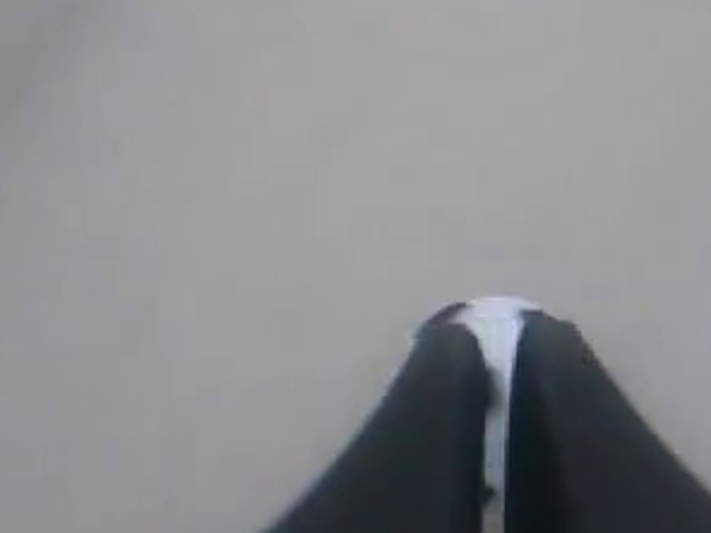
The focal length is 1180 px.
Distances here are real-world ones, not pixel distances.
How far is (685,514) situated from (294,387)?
0.166 metres

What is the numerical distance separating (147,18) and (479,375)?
19.8 centimetres

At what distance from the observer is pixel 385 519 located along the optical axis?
0.079 meters

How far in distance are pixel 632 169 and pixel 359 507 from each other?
149mm

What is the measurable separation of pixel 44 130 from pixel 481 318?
12.2 centimetres

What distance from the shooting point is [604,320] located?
0.214m

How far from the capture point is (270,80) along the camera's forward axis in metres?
0.260

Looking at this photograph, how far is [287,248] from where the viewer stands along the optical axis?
0.249 meters

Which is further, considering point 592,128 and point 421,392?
point 592,128

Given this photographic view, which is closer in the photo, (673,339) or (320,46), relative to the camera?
(673,339)

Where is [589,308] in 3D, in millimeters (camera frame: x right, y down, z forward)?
(43, 8, 216)

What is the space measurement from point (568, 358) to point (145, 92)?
0.188 metres

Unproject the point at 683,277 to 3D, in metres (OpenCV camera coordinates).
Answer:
(0.059, 0.002, 0.209)

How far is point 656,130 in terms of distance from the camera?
0.710 feet

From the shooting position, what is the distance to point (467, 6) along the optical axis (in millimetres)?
240

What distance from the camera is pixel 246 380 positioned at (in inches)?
9.71

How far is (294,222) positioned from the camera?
0.818 ft

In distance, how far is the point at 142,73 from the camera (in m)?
0.276

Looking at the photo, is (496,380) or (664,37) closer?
(496,380)

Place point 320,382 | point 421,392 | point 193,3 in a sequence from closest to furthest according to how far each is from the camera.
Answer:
point 421,392 → point 320,382 → point 193,3

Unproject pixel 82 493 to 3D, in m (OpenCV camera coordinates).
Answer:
(-0.055, 0.046, 0.259)

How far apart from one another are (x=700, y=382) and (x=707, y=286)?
0.017 m

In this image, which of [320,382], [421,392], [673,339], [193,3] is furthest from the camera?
[193,3]
